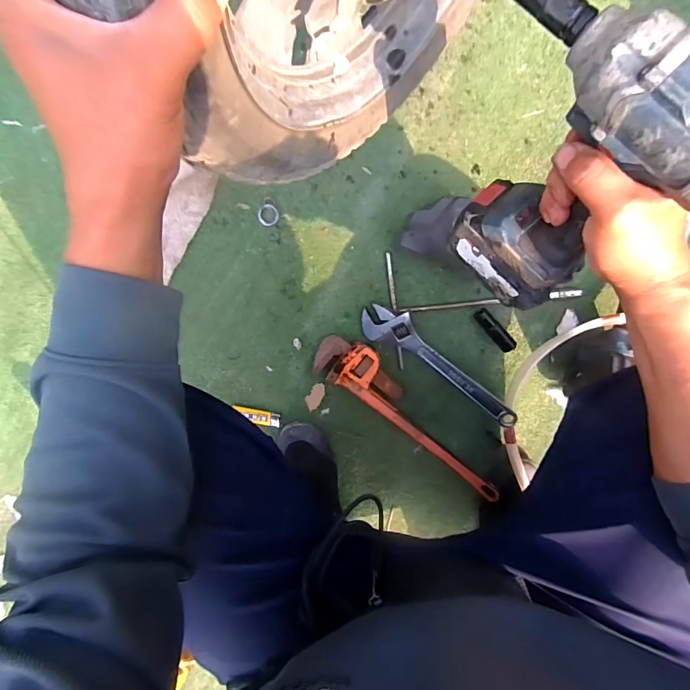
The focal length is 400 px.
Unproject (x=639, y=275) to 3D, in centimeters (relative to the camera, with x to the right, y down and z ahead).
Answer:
(20.9, -4.9, 28.4)

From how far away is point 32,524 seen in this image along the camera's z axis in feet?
0.76

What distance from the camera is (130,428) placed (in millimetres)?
237

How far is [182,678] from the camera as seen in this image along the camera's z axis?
1.776ft

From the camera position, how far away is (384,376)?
0.62 meters

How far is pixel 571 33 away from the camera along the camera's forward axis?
236mm

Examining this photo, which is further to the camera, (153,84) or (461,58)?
(461,58)

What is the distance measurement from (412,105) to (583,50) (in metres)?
0.38

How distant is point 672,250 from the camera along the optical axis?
0.28m

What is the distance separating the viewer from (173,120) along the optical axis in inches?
8.01

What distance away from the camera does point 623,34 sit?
8.43 inches

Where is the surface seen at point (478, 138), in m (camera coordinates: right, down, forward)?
(0.195, -0.301, 0.583)

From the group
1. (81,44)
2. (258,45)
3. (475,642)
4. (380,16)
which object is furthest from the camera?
(380,16)

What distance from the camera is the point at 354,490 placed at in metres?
0.70

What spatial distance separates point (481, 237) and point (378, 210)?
0.24 metres

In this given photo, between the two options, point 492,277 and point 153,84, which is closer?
point 153,84

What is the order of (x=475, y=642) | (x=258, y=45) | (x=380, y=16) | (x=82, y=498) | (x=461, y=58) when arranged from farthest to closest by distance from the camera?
(x=461, y=58) > (x=380, y=16) > (x=258, y=45) > (x=475, y=642) > (x=82, y=498)

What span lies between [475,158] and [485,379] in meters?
0.34

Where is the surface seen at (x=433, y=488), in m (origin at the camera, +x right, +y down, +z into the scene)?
(0.154, 0.248, 0.693)

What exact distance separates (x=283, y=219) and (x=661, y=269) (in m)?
0.48

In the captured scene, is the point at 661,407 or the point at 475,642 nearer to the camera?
the point at 475,642

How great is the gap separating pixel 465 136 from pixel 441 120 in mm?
40

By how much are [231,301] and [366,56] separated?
375 mm
